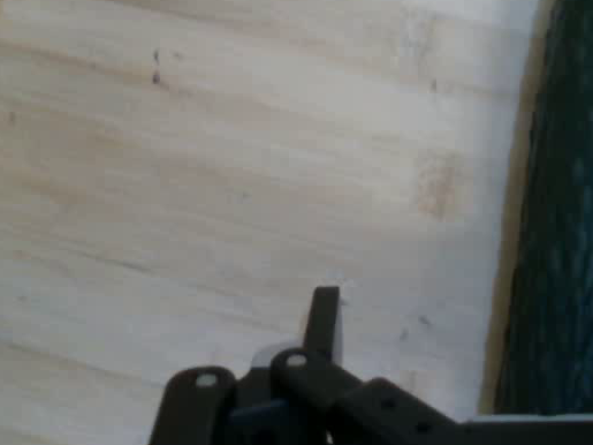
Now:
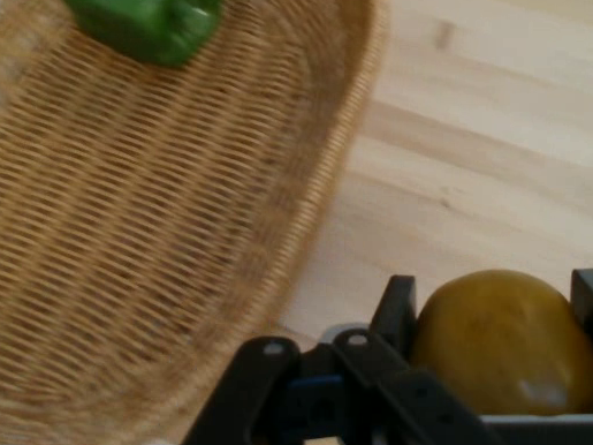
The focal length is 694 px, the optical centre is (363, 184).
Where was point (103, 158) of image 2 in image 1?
out of view
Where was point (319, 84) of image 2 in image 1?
out of view
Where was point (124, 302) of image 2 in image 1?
out of view
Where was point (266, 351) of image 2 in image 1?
on the gripper
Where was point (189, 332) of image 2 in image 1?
out of view
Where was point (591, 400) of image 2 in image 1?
moved
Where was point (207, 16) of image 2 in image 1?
out of view
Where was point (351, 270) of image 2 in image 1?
[4, 203]
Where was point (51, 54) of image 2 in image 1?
out of view
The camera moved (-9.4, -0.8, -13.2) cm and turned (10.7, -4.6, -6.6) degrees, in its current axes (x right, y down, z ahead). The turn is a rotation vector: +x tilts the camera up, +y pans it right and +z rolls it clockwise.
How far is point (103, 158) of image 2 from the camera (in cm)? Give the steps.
Same point in image 1: out of view, so can't triangulate
Estimated depth ≈ 39.0 cm
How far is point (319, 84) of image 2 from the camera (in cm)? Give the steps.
Same point in image 1: out of view, so can't triangulate
Estimated depth ≈ 39.7 cm
